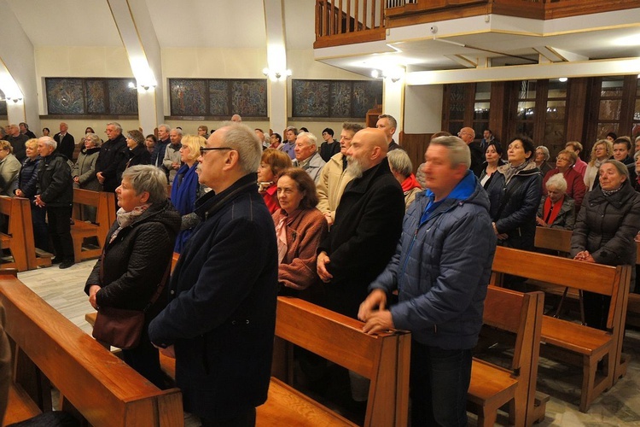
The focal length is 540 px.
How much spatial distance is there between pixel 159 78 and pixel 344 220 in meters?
12.9

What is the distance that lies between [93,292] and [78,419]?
67 cm

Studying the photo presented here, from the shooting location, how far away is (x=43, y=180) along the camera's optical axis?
6312 mm

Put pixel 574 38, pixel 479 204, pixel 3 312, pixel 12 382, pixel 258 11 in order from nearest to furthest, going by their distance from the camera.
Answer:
1. pixel 3 312
2. pixel 479 204
3. pixel 12 382
4. pixel 574 38
5. pixel 258 11

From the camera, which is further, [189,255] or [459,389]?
[459,389]

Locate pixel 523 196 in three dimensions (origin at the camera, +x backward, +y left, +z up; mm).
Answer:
(-4312, -1636, 134)

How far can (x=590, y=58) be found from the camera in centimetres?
880

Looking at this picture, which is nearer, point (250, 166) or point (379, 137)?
point (250, 166)

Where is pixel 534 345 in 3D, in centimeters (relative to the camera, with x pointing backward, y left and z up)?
(-296, -118, -73)

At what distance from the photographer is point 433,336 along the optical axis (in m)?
2.27

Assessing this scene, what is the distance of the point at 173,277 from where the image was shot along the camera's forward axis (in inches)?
77.9

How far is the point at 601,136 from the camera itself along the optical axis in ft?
29.5

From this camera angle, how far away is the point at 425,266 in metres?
2.28

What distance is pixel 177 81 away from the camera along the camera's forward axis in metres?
14.6

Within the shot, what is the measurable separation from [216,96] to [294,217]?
40.1ft

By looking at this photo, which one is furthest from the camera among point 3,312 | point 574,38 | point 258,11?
point 258,11

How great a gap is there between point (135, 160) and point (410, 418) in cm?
563

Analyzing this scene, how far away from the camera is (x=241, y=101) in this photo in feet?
47.8

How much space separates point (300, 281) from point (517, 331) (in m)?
1.21

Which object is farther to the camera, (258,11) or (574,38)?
(258,11)

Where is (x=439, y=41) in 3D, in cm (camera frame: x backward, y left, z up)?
(-759, -170, 243)

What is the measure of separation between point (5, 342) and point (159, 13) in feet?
44.8

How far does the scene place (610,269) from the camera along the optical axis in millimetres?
3371
